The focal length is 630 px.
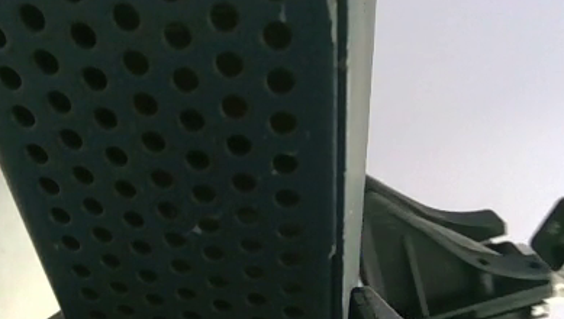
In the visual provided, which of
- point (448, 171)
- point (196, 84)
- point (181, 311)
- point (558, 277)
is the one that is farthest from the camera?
point (448, 171)

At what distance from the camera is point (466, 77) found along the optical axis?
82.4 centimetres

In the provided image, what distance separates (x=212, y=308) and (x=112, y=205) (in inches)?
0.89

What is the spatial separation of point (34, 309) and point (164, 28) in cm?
71.9

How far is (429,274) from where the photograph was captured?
0.356 metres

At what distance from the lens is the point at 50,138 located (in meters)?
0.081

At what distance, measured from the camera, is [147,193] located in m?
0.083

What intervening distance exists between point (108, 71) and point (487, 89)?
0.803 m

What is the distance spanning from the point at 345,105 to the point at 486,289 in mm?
312

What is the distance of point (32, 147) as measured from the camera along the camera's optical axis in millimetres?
82

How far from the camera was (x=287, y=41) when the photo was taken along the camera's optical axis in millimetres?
69

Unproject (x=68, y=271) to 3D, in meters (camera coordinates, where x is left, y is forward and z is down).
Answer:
(0.033, 0.094, 0.017)

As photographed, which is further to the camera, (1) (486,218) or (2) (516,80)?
(2) (516,80)

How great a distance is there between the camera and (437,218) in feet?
1.300

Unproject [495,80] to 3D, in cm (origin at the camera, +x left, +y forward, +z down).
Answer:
(-27.1, 82.3, -9.9)

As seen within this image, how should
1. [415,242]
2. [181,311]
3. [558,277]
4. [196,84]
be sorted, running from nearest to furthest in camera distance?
1. [196,84]
2. [181,311]
3. [415,242]
4. [558,277]

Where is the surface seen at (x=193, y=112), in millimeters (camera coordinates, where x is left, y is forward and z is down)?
(11, 75, -5)

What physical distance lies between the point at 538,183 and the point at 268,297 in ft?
2.604

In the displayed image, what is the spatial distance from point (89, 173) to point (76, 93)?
0.039 ft

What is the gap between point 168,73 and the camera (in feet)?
0.240

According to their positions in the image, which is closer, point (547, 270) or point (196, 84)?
point (196, 84)

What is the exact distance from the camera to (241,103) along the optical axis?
7.4 cm

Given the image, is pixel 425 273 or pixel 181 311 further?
pixel 425 273
